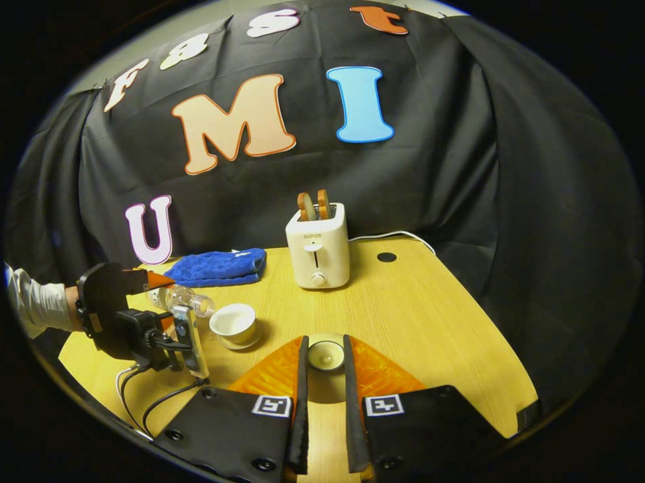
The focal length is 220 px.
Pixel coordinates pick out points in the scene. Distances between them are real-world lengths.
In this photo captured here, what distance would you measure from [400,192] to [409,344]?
474 mm

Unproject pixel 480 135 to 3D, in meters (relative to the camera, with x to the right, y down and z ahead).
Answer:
(0.487, -0.382, 0.452)

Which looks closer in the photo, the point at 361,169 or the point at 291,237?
the point at 291,237

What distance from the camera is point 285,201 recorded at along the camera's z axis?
2.193ft

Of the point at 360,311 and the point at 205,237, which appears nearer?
the point at 360,311

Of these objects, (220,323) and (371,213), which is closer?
(220,323)

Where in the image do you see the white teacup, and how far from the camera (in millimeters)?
(234,323), 346 millimeters

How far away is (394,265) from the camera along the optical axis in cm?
53.0

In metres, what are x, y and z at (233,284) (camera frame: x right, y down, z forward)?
(-0.241, 0.129, 0.538)

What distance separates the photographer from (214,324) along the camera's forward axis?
0.319m

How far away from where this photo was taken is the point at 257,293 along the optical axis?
495 millimetres

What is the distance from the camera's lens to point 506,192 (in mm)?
483

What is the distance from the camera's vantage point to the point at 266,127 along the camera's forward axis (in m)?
0.545

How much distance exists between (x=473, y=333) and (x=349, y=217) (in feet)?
1.627

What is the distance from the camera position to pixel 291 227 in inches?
17.39

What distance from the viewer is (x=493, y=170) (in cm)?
49.9

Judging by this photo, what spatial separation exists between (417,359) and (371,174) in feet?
1.757

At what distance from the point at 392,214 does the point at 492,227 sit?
367 millimetres

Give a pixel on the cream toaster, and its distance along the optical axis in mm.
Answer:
(318, 251), 431 mm
